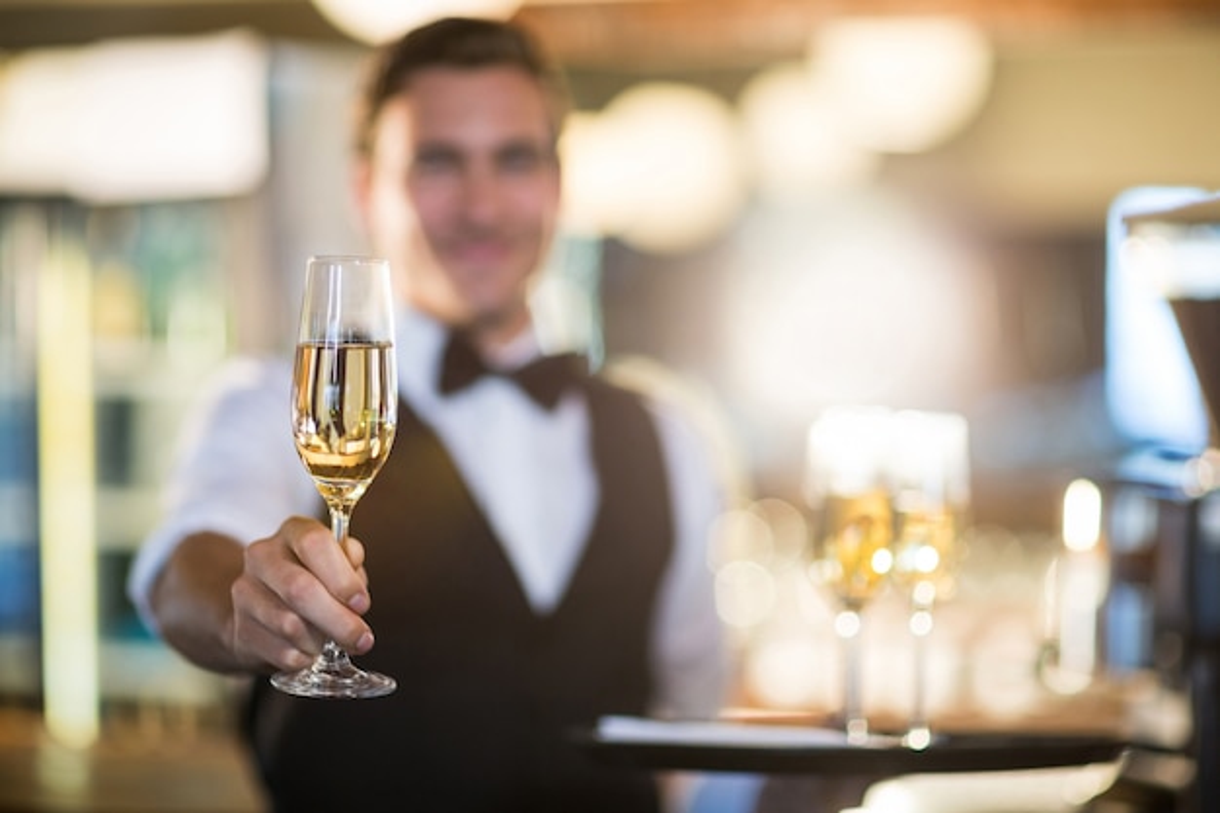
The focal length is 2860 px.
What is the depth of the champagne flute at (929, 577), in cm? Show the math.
Edge pixels: (929, 411), (929, 741)
Actual span ≈ 20.8 cm
Span in the image = 741 - 411 = 330 px
Depth = focal length · actual span / span in the image = 2860 · 20.8 / 330 = 180.3 cm
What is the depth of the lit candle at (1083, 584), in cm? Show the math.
Edge pixels: (1081, 478), (1080, 689)
Actual span ≈ 15.6 cm
Span in the image = √((1081 - 1080)² + (689 - 478)²) = 211 px
Depth = focal length · actual span / span in the image = 2860 · 15.6 / 211 = 211.5 cm
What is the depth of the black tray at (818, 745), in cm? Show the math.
Edge pixels: (577, 738), (1117, 758)
Actual span ≈ 31.0 cm
Span in the image = √((1117 - 577)² + (758 - 738)²) = 540 px
Depth = focal length · actual span / span in the image = 2860 · 31.0 / 540 = 164.2 cm
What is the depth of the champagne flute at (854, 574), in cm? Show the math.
Edge pixels: (851, 407), (851, 742)
Actual span ≈ 21.2 cm
Span in the image = 742 - 407 = 335 px
Depth = focal length · actual span / span in the image = 2860 · 21.2 / 335 = 181.0 cm
